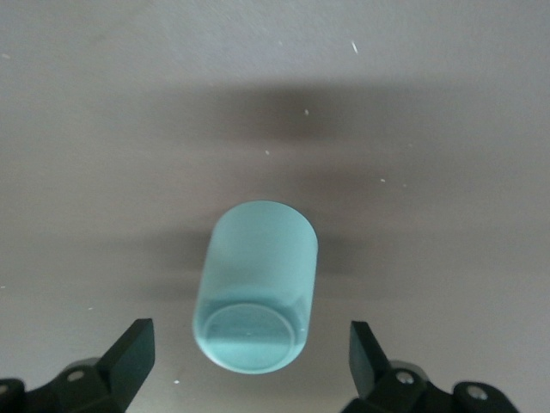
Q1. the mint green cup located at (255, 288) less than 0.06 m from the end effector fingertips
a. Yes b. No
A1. a. Yes

